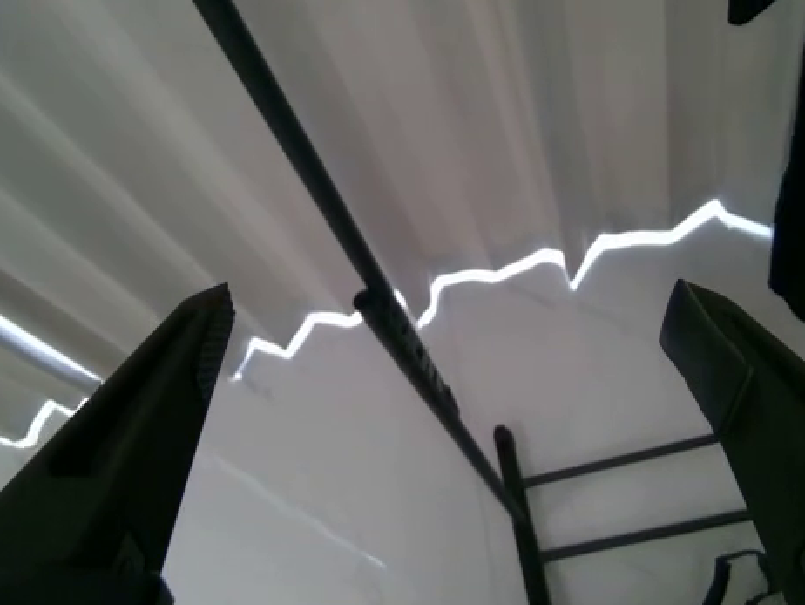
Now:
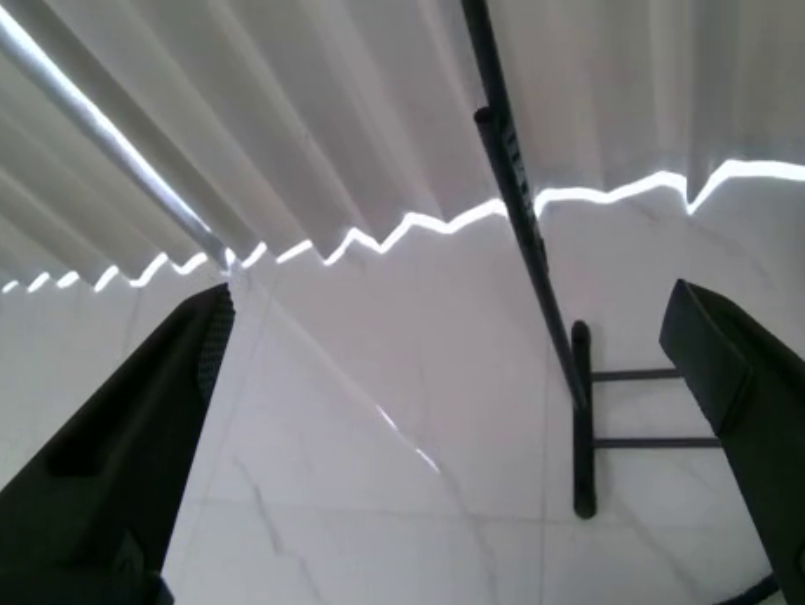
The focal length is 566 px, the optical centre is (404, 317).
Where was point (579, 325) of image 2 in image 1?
[500, 429]
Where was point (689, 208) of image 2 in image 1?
[571, 285]
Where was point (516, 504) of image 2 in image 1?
out of view
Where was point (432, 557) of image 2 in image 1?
out of view
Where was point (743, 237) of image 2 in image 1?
[631, 313]
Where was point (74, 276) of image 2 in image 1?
out of view
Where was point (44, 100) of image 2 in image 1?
out of view
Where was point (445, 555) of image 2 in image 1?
out of view
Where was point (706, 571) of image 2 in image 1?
out of view
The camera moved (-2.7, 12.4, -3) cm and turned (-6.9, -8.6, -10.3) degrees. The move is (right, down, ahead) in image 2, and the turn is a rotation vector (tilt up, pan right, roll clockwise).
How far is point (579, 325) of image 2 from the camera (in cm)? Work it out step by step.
Same point in image 1: (500, 429)
Lens distortion: small
With the camera's turn undone = (500, 429) rotated by (6.9, 8.6, 10.3) degrees = (571, 386)
Parallax in y = 386 - 325 = 61 px
Pixels from centre = 386 - 317 = 69 px
Depth = (focal length * move down - pixels from centre * move ahead) / parallax = (566 * 12.4 - 69 * (-3)) / 61 = (7018.4 - (-207)) / 61 = 7225.4 / 61 = 118.4 cm
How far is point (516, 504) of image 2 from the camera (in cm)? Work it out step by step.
Same point in image 1: out of view, so can't triangulate
Depth ≈ 106.1 cm
